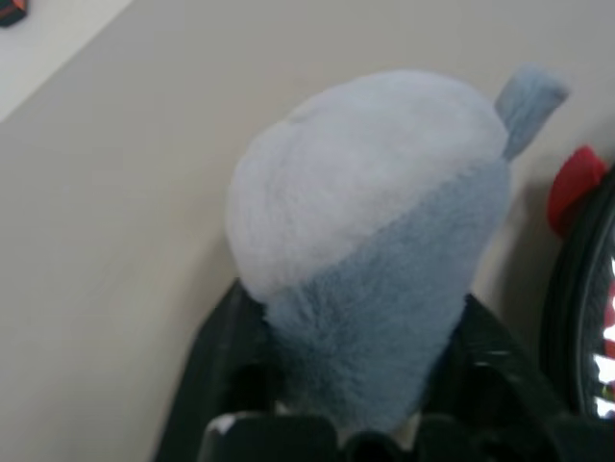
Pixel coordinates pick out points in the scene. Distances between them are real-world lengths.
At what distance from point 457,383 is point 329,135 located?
51 millimetres

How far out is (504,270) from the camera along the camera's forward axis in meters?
0.12

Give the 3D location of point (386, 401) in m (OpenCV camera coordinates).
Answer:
(0.014, 0.031, 0.068)

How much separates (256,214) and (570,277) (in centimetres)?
8.3

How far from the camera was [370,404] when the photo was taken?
0.223ft

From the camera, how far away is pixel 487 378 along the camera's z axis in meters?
0.06

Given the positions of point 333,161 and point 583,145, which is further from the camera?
point 583,145

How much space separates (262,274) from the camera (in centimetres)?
6.9

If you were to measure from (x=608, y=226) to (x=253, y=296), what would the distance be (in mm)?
93

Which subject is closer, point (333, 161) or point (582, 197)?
point (333, 161)

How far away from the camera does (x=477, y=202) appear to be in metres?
0.07

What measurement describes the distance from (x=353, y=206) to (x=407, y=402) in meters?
0.04

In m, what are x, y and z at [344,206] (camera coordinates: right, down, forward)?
(0.006, -0.004, 0.065)

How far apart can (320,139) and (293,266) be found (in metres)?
0.03

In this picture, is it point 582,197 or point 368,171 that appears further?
point 582,197

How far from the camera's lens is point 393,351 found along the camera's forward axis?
2.61 inches

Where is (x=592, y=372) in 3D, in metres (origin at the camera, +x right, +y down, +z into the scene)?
(0.069, 0.034, 0.091)

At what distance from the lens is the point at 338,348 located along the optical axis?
6.6cm

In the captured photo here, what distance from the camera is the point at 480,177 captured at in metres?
0.07

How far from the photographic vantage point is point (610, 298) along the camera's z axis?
0.10 m

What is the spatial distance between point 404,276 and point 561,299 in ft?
0.19
